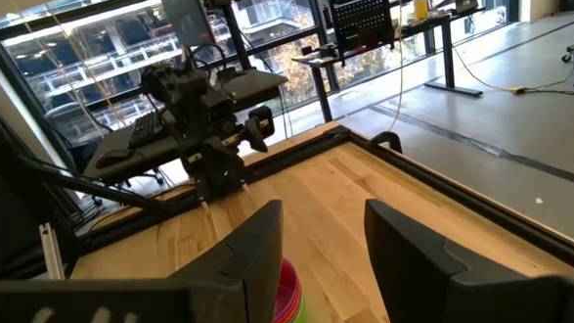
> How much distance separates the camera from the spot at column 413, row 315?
Around 0.07m.
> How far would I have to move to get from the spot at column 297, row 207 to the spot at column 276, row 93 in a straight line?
0.65m or so.
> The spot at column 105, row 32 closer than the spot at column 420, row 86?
yep
